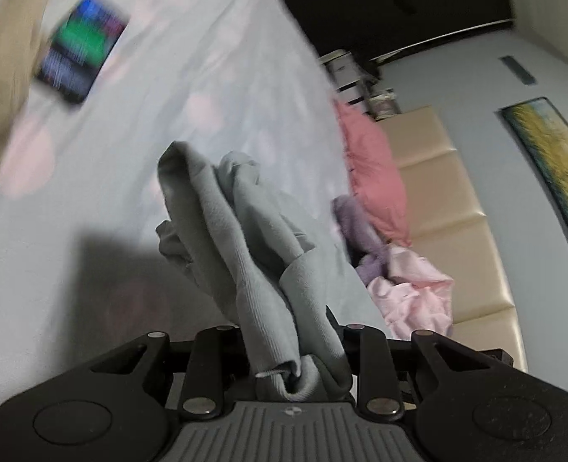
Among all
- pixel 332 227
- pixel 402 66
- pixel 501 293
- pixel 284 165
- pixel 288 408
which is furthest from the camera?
pixel 402 66

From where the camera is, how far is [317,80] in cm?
128.4

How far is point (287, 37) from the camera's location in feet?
3.45

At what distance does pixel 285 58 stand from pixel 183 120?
69.7cm

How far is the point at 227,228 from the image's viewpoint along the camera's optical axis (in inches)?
4.29

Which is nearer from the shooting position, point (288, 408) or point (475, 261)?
point (288, 408)

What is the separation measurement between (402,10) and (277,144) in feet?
7.33

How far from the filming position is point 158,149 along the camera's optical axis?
0.32 meters

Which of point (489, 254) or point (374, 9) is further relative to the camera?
point (374, 9)

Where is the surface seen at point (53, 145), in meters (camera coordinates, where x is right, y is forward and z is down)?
(-0.191, 0.201, -0.072)

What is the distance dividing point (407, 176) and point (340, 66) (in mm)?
960

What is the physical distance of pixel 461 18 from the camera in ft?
6.17

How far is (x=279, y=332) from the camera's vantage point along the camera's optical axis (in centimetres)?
8.8

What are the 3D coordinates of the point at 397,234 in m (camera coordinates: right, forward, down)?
(0.505, 1.337, 0.012)

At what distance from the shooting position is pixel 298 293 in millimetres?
103

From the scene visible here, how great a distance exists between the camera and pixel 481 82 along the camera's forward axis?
1773 millimetres

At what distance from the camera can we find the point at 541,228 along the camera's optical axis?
1.20 m

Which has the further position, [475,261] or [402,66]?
[402,66]

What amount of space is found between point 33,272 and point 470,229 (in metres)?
1.59

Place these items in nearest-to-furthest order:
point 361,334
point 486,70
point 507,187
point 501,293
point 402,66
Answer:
point 361,334, point 501,293, point 507,187, point 486,70, point 402,66

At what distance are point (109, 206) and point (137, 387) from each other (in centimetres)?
22.7

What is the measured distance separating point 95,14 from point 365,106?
6.428 feet

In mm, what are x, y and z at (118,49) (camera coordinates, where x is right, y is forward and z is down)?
(-192, 282, -210)
